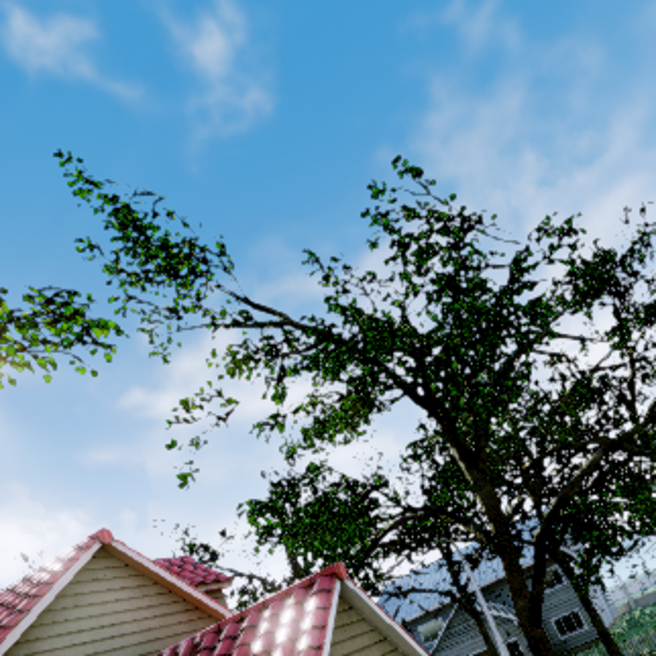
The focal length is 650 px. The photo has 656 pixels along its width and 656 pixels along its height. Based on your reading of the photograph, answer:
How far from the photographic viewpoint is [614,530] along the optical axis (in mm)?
13444

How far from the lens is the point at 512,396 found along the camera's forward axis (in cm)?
2061

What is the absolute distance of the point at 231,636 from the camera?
11714mm

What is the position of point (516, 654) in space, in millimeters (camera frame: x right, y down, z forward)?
(11518, 20008, 35951)

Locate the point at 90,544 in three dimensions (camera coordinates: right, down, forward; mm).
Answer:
(-4895, 4686, 14015)

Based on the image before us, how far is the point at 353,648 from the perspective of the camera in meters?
10.9

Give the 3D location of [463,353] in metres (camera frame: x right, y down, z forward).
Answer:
(2.35, 0.49, 10.86)

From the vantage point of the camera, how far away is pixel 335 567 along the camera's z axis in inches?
446

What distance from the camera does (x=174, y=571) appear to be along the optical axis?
16.9 m

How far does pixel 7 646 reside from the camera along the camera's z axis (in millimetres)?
11377

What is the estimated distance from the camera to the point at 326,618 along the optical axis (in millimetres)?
10318

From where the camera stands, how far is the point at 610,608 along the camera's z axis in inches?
1682
